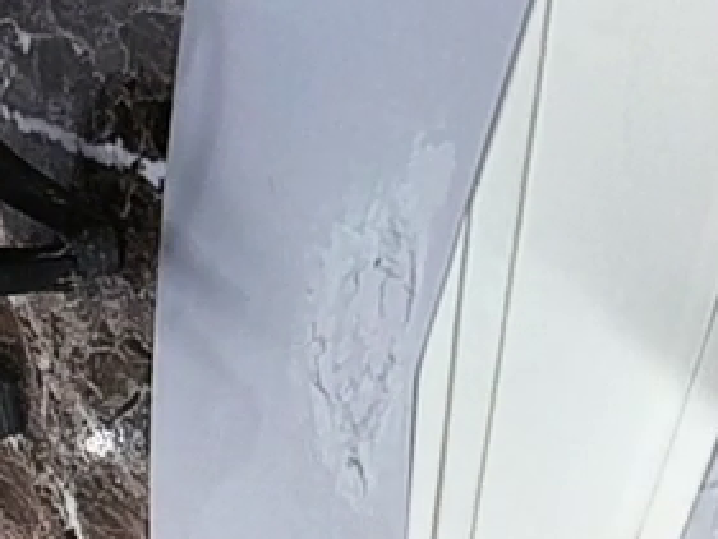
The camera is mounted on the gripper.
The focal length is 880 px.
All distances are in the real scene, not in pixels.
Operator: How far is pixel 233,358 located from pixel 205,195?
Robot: Straight-line distance, pixel 233,358 to pixel 205,195: 3.8 centimeters.
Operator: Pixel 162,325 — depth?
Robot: As far as I can tell, pixel 162,325 is 21.9 centimeters from the camera.
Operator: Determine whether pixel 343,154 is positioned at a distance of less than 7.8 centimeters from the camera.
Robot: no
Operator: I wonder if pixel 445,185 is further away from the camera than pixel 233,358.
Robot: no
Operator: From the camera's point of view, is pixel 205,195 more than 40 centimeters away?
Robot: no
